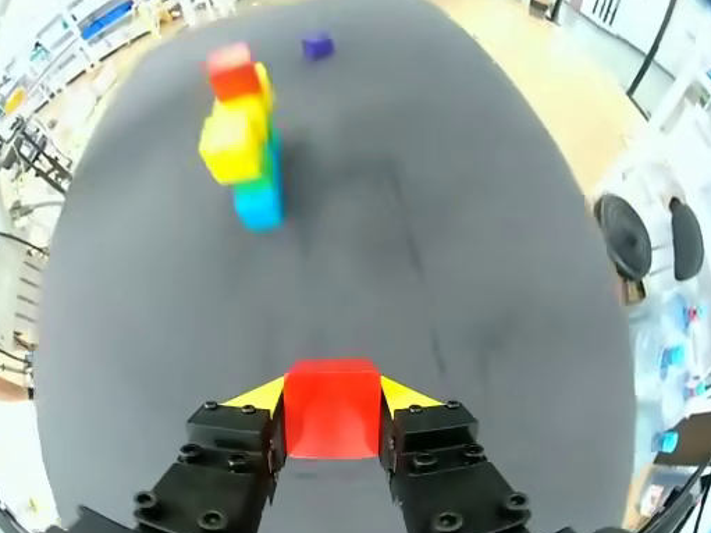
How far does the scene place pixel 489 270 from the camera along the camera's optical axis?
218mm

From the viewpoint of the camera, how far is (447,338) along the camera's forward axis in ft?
0.66

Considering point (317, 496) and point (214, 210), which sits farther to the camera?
point (214, 210)

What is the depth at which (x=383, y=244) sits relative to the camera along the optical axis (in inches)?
8.97

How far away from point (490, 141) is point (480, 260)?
0.14 m

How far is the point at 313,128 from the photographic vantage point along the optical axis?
27.5 cm

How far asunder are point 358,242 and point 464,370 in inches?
4.95

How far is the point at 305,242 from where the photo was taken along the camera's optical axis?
230mm

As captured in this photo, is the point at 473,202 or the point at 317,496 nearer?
the point at 317,496

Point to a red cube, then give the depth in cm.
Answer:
(329, 407), 7.9 cm

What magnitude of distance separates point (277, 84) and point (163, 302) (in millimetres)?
286

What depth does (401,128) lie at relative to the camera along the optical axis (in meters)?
0.27

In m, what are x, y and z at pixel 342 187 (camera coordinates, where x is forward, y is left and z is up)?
(0.247, 0.010, 0.068)

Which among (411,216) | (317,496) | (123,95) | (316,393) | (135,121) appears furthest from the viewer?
(123,95)

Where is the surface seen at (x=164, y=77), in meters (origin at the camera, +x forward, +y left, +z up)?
(0.352, 0.326, 0.335)

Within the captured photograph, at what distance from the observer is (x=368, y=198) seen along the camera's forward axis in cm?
24.3

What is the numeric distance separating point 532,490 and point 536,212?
0.811 ft

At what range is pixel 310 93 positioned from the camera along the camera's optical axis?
0.30m
